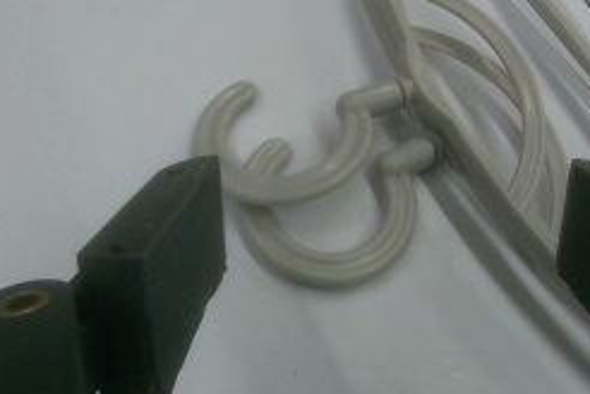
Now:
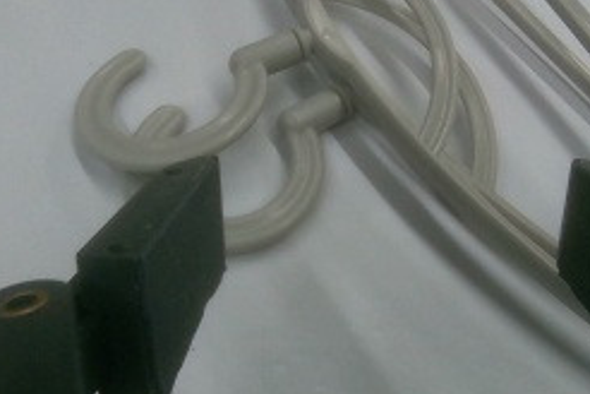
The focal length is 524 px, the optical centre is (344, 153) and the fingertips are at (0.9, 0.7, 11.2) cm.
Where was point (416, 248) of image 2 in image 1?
[493, 295]
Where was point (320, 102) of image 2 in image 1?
[414, 148]
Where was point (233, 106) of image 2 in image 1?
[341, 150]
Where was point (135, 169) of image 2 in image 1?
[245, 200]
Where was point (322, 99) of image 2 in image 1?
[417, 146]
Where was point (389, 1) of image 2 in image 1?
[481, 53]
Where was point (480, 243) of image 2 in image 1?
[552, 295]
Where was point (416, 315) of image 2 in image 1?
[490, 359]
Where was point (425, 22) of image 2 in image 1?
[516, 78]
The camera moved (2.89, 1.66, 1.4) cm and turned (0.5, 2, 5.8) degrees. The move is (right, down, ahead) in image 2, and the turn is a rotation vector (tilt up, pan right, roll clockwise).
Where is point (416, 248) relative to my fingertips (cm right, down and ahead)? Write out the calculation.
Same point in image 1: (493, 295)
Lens distortion: small
Without the rotation = (493, 295) rotated by (-0.5, -2, -5.8) degrees = (487, 284)
Parallax in x = 487 - 416 = 71 px
Pixels from centre = 487 - 344 = 143 px
Depth = (focal length * move right - pixels from centre * move ahead) / parallax = (524 * 2.89 - 143 * 1.4) / 71 = (1514.36 - 200.2) / 71 = 1314.16 / 71 = 18.5 cm
Right of the camera = (x - centre x) * depth / focal length = (416 - 344) * 18.5 / 524 = 2.5 cm
Down from the camera = (y - centre y) * depth / focal length = (248 - 153) * 18.5 / 524 = 3.4 cm
From the fingertips = (right, down, depth) - fingertips = (2.5, 3.4, 18.5) - (0.9, 0.7, 11.2) = (1.6, 2.7, 7.3) cm
Is that point where the fingertips would close? no
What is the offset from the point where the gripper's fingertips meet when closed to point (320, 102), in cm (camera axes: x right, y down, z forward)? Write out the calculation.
Same point in image 1: (414, 148)
Lens distortion: small
Without the rotation = (414, 148) rotated by (-0.5, -2, -5.8) degrees = (395, 146)
Parallax in x = 395 - 320 = 75 px
Pixels from centre = 395 - 344 = 51 px
Depth = (focal length * move right - pixels from centre * move ahead) / parallax = (524 * 2.89 - 51 * 1.4) / 75 = (1514.36 - 71.4) / 75 = 1442.96 / 75 = 19.2 cm
Right of the camera = (x - centre x) * depth / focal length = (320 - 344) * 19.2 / 524 = -0.9 cm
Down from the camera = (y - centre y) * depth / focal length = (102 - 153) * 19.2 / 524 = -1.9 cm
From the fingertips = (right, down, depth) - fingertips = (-0.9, -1.9, 19.2) - (0.9, 0.7, 11.2) = (-1.8, -2.6, 8.0) cm
Is that point where the fingertips would close? no
